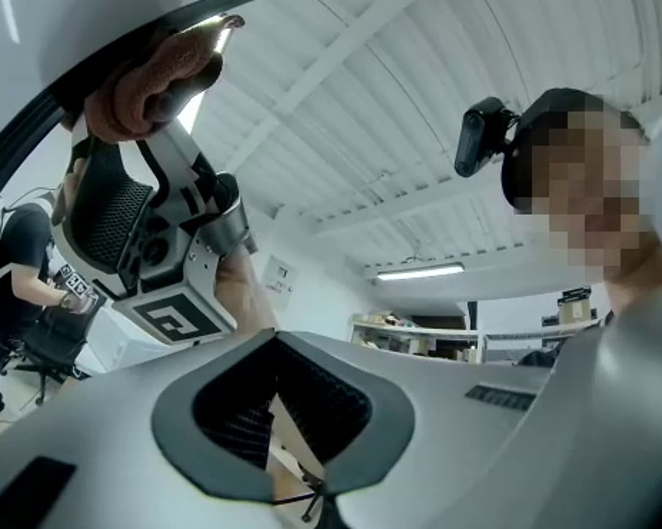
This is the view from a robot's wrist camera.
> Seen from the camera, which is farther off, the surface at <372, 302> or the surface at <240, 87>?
The surface at <372, 302>.
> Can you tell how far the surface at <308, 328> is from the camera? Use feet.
Roughly 9.7 ft.
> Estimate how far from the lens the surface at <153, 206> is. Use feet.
Roughly 0.4 ft.
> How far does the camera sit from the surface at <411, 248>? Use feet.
Roughly 10.0 ft.
